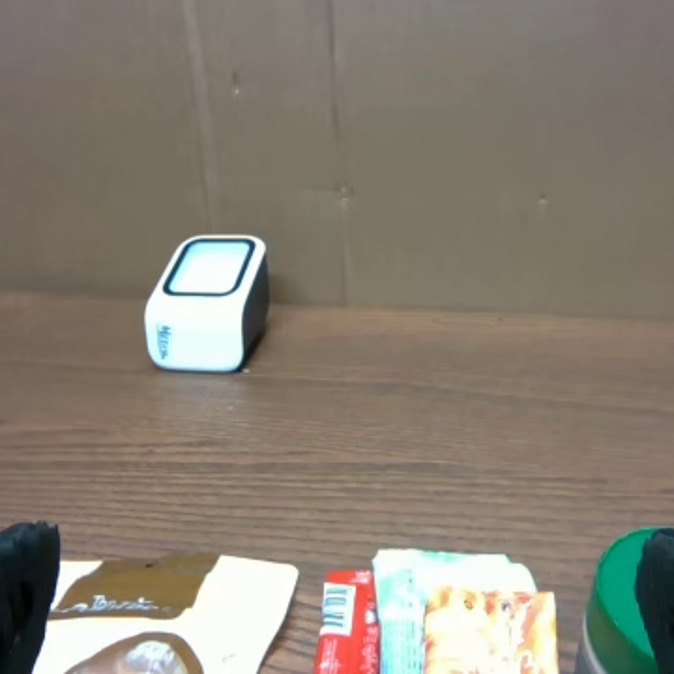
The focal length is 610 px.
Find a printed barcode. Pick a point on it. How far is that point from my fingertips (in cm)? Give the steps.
Where the fingertips would meet: pixel (348, 557), depth ≈ 9.5 cm
Printed barcode: pixel (337, 592), depth ≈ 30.6 cm
Ahead = object depth − fingertip depth = 30.6 − 9.5 = 21.1 cm
Right of the fingertips ≈ -0.6 cm
Down from the fingertips ≈ 9.5 cm
Distance = √(ahead² + right² + down²) = √(21.1² + (-0.6)² + 9.5²) = 23.1 cm
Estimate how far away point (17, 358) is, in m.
0.58
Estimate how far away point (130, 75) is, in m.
0.61
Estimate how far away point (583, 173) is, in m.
0.54
